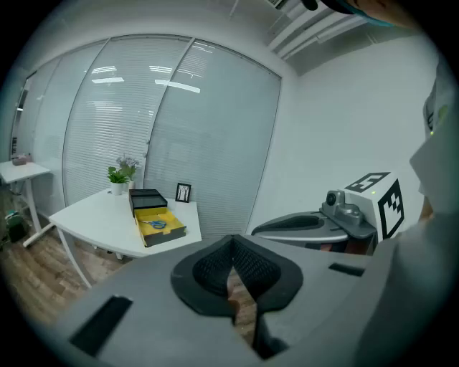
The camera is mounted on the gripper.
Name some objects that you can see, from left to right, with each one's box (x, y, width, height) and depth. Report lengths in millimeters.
1. black and yellow box: [129, 189, 57, 58]; 514 mm
2. blue scissors: [140, 220, 26, 9]; 471 mm
3. black picture frame: [175, 183, 16, 20]; 845 mm

